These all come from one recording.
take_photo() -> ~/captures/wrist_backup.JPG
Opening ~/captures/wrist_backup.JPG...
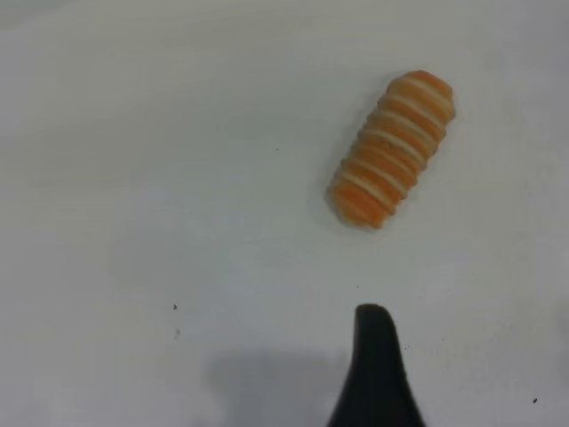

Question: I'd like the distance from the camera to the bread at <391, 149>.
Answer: around 44.3 centimetres

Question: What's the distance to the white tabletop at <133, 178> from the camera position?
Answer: around 48.6 centimetres

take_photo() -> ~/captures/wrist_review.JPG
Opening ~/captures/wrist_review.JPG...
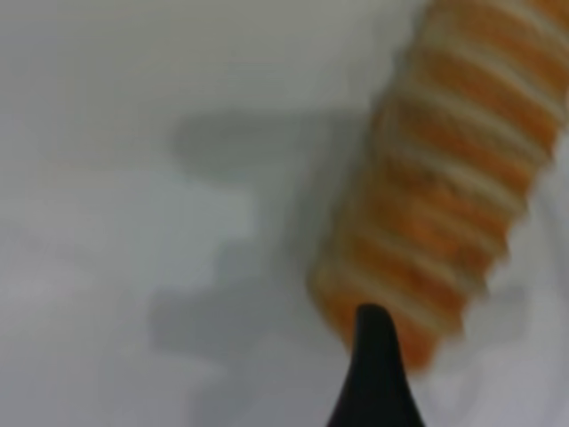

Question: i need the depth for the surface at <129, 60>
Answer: around 22.2 centimetres

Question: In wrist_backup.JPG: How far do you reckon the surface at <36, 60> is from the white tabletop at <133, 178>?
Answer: around 15.5 centimetres

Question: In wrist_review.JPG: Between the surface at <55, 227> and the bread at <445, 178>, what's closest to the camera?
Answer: the bread at <445, 178>

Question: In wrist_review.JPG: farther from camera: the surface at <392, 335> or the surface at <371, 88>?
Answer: the surface at <371, 88>

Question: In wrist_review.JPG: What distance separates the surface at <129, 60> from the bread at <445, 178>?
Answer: around 13.3 centimetres

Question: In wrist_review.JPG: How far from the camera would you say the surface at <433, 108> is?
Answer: around 18.9 centimetres

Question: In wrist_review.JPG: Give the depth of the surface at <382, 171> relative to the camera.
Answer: around 19.4 centimetres

